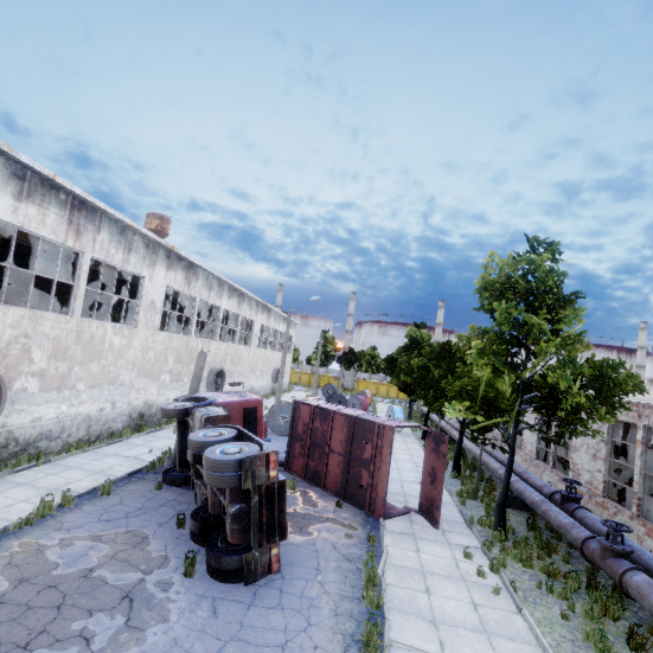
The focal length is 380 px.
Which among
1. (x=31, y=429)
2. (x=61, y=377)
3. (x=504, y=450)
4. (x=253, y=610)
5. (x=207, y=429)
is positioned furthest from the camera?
(x=61, y=377)

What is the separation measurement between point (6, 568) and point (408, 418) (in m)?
36.8

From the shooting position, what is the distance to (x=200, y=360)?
15708 millimetres

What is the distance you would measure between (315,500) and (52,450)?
34.2 ft

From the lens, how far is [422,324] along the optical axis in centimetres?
5052

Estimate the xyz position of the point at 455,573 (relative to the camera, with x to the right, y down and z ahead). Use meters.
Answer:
(3.34, 6.42, 9.85)

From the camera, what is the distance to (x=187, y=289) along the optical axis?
23.3m

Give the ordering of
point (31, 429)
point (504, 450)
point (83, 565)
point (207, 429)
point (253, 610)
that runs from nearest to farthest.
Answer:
point (253, 610)
point (83, 565)
point (207, 429)
point (504, 450)
point (31, 429)

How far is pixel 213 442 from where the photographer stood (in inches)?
365

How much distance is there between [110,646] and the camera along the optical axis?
19.2 feet

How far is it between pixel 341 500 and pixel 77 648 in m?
9.38

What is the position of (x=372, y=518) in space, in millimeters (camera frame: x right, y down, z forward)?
(1526, 6448, 12623)

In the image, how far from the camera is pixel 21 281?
1237 inches

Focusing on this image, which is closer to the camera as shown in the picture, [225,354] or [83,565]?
[83,565]

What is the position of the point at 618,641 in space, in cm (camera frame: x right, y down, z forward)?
(608, 660, 803)

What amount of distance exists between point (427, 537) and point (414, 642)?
5064mm

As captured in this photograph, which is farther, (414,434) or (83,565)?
(414,434)

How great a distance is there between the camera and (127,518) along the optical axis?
10.1 meters

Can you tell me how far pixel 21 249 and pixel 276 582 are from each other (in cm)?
2964

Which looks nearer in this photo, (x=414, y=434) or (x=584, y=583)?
(x=584, y=583)

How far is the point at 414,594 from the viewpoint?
860 cm

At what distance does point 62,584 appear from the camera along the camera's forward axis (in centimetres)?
711

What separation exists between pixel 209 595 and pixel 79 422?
37.7 feet
